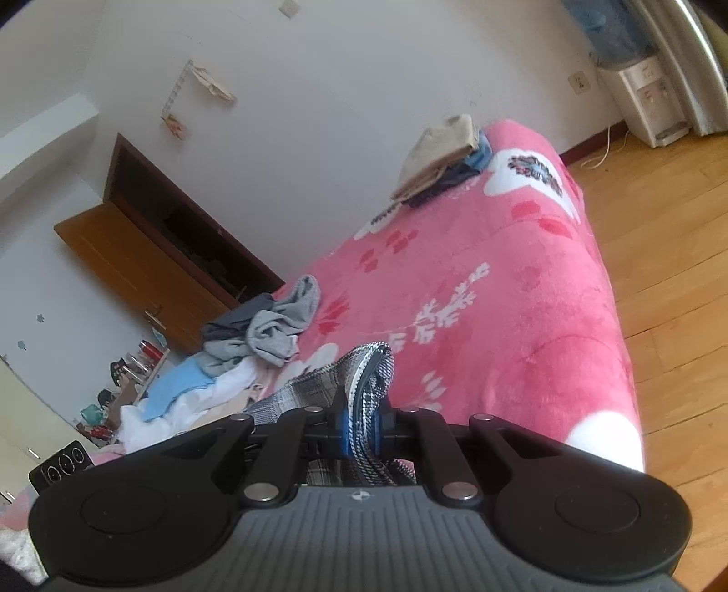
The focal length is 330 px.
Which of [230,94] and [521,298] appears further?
[230,94]

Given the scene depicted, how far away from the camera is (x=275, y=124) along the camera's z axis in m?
1.456

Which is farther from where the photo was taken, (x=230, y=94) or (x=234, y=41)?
(x=230, y=94)

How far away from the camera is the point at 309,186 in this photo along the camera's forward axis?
168.1 cm

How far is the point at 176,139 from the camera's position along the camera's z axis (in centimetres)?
163.2

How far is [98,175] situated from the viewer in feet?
6.580

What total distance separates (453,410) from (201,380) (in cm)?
56.4

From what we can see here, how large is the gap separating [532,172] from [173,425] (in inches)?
32.85

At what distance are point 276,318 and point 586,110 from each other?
4.654 ft

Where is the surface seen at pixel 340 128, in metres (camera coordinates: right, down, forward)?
(-0.095, -0.830, 1.398)

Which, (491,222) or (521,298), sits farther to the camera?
(491,222)

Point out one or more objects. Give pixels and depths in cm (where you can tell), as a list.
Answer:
- bed (514, 319): 30.7 cm
- brown cabinet (150, 255): 230.2 cm
- water dispenser (646, 100)
- wooden floor (674, 255)

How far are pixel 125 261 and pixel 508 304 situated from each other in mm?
2592

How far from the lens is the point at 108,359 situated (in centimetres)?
193.3

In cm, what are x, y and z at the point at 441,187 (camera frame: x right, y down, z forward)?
(16.4, -25.0, 65.4)

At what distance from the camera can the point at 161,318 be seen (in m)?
2.071

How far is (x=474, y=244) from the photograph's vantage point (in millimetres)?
448

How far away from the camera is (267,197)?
5.926 ft
